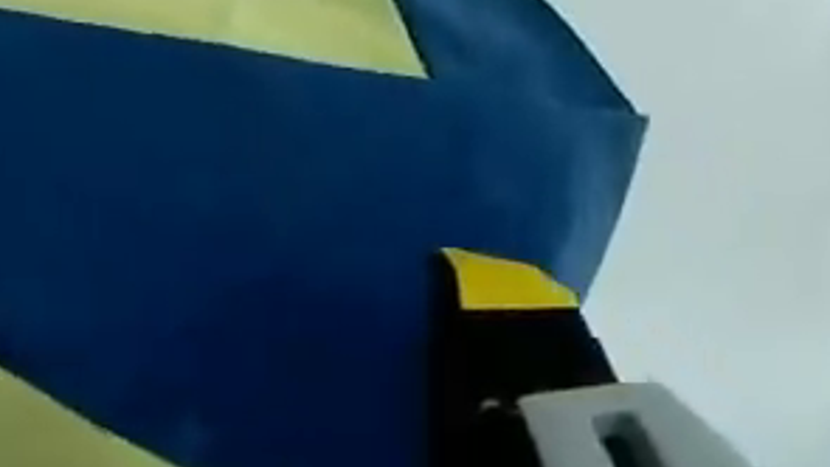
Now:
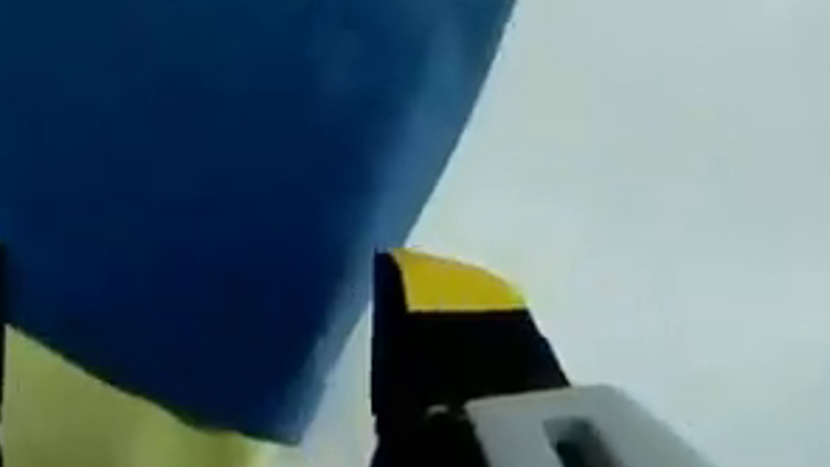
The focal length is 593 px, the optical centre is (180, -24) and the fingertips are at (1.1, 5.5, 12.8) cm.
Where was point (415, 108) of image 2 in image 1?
[562, 242]
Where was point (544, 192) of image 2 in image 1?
[661, 309]
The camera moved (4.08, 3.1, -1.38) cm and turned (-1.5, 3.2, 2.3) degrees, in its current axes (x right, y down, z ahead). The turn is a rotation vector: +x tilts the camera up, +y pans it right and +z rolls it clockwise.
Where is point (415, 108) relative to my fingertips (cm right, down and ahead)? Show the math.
In image 1: (562, 242)
Lens distortion: too large to triangulate
Estimated depth ≈ 15.8 cm
Right of the camera ≈ 6.7 cm
Down from the camera ≈ 3.8 cm
From the fingertips = (right, down, depth) − fingertips = (6.7, 3.8, 15.8) − (1.1, 5.5, 12.8) = (5.6, -1.7, 3.0) cm
Would closing now pinch that exact spot? no
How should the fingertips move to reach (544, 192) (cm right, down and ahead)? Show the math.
In image 1: (661, 309)
Lens distortion: too large to triangulate
Estimated depth ≈ 14.3 cm
Right of the camera ≈ 10.7 cm
Down from the camera ≈ 6.4 cm
From the fingertips = (right, down, depth) − fingertips = (10.7, 6.4, 14.3) − (1.1, 5.5, 12.8) = (9.6, 0.9, 1.5) cm
Would closing now pinch that exact spot? no
